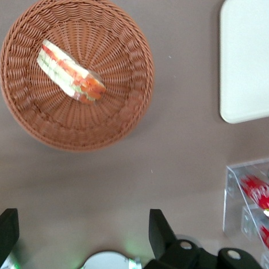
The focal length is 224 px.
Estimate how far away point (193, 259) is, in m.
0.095
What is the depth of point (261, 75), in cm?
49.1
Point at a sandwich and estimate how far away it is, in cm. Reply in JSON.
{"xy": [71, 73], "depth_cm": 36.6}
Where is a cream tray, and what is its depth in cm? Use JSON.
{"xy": [253, 57], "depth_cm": 47.5}
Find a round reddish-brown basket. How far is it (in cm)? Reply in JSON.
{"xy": [31, 120], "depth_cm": 46.7}
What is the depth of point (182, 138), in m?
0.541
